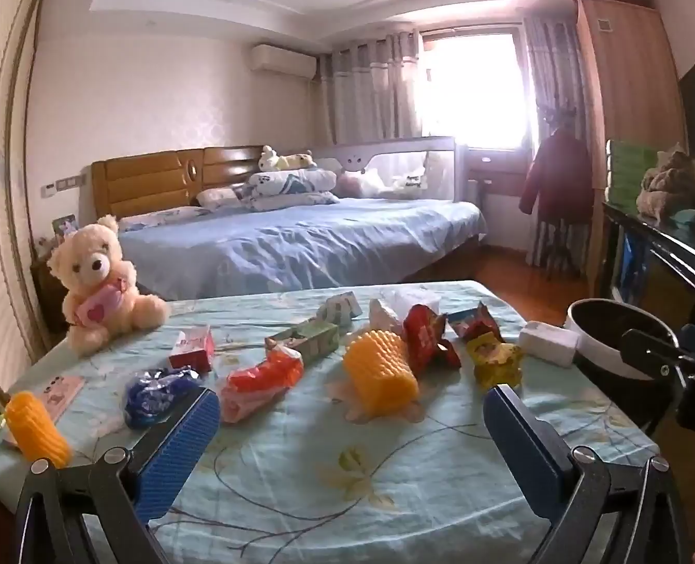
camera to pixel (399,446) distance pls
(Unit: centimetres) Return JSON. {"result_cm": 24.0}
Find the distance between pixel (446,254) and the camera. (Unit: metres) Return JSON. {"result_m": 1.512}
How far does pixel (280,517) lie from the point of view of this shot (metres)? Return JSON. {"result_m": 0.175}
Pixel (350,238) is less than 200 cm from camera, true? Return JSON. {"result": true}
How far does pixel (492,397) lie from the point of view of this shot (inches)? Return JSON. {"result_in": 3.8}
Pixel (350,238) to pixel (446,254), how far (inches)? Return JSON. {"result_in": 29.4}
